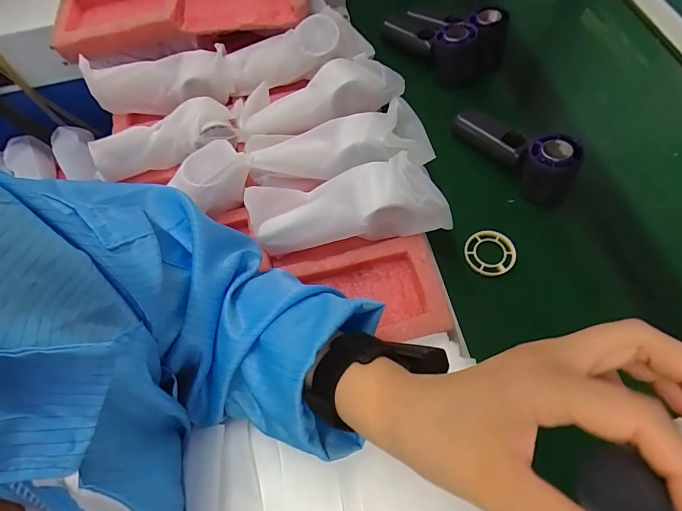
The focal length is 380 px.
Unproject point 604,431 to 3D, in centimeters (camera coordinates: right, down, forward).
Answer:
(10.3, 6.8, 15.0)

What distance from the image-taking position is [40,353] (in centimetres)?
15.2

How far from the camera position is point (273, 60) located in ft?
1.51

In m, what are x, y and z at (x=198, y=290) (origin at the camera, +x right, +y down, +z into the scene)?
(-0.101, 0.025, 0.273)

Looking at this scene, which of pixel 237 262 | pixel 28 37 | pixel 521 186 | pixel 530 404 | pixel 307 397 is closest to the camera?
pixel 530 404

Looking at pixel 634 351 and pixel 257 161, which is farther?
pixel 257 161

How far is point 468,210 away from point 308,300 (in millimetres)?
266

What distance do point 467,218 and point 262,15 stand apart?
1.156 feet

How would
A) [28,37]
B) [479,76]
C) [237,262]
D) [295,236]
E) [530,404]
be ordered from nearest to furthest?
[530,404] < [237,262] < [295,236] < [479,76] < [28,37]

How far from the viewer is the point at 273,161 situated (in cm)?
41.2

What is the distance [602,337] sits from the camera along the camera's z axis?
17.5 cm

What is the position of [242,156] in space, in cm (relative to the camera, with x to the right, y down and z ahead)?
(-10.1, -10.2, 39.3)

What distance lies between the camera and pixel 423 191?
14.01 inches

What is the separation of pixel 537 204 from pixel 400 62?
24.8cm

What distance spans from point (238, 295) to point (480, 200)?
0.31 meters

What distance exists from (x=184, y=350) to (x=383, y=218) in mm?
209

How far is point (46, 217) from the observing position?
18.9 cm

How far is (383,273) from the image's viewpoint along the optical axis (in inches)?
15.49

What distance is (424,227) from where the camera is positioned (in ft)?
1.23

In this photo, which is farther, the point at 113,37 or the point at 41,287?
the point at 113,37

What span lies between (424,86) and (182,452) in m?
0.49

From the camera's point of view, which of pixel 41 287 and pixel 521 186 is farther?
pixel 521 186

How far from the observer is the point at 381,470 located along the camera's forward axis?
0.30 meters
